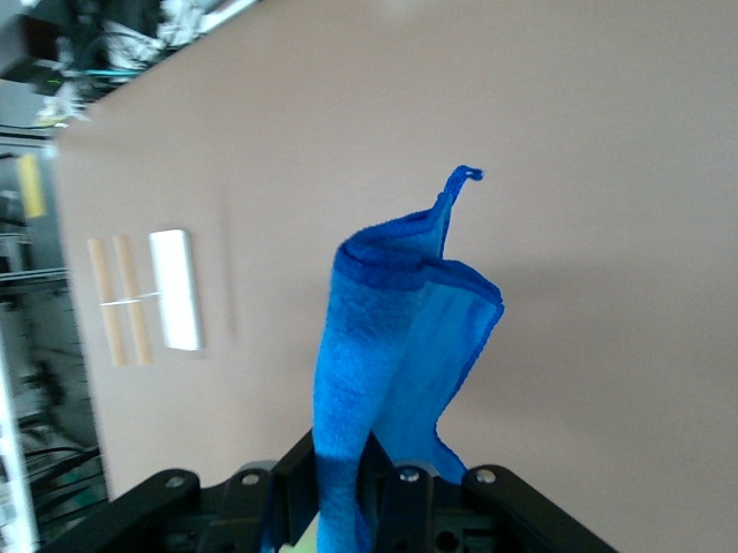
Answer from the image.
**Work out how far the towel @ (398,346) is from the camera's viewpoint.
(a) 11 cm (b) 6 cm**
a

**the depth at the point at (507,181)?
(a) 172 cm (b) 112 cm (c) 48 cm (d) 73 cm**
c

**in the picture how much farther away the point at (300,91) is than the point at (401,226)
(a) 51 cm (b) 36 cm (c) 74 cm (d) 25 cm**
a

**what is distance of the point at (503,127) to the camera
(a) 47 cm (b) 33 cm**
a

